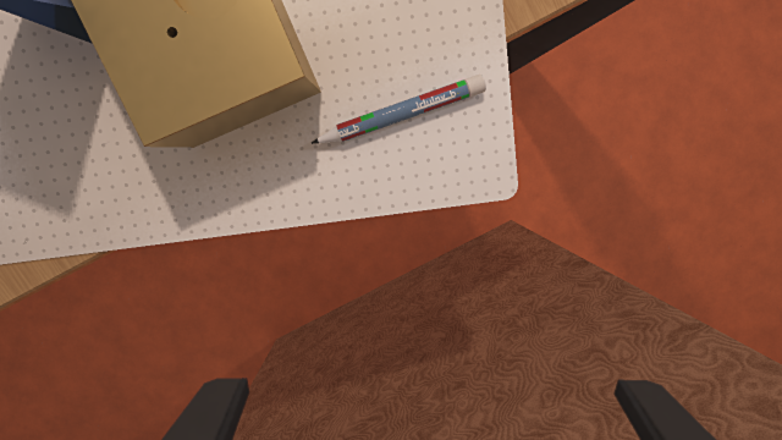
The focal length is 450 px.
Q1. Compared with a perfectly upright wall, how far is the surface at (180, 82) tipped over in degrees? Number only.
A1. 90

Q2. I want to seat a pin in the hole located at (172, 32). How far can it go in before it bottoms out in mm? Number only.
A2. 9

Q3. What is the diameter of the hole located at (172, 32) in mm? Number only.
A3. 6

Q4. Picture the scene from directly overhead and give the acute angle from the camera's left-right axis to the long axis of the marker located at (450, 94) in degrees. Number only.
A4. 19

